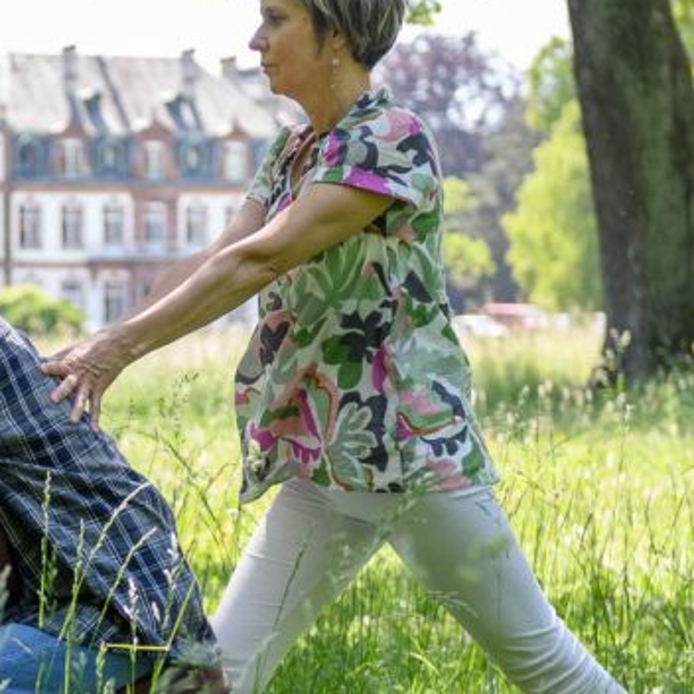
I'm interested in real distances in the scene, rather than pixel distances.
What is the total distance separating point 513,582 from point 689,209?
13.9m

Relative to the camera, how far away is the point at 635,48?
56.8ft

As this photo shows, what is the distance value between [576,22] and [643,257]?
1968 millimetres

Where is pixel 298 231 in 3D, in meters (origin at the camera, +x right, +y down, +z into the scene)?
(-0.08, -0.20, 3.81)

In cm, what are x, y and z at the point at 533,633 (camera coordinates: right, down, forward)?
(33, 52, 391)

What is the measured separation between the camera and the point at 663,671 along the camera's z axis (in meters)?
5.15

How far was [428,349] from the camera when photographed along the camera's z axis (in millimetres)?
3936

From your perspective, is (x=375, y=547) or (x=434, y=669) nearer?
(x=375, y=547)

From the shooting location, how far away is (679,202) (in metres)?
17.4

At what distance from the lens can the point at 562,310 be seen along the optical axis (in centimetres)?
6086

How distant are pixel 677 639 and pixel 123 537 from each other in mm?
2031

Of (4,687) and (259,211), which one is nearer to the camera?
(4,687)

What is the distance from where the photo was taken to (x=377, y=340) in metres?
3.93

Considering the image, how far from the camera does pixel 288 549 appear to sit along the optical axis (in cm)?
405

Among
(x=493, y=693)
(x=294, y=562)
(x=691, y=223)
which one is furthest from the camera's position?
(x=691, y=223)

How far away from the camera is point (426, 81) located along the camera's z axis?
3127 inches

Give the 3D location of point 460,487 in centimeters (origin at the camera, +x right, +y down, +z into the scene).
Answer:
(20, 25, 388)

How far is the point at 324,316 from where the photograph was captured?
156 inches

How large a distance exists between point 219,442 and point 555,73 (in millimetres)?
47716

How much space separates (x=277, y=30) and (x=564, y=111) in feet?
178

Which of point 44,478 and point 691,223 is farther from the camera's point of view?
point 691,223

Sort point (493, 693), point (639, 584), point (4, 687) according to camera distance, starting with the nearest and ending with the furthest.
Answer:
point (4, 687), point (493, 693), point (639, 584)

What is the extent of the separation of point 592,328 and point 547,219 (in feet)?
120
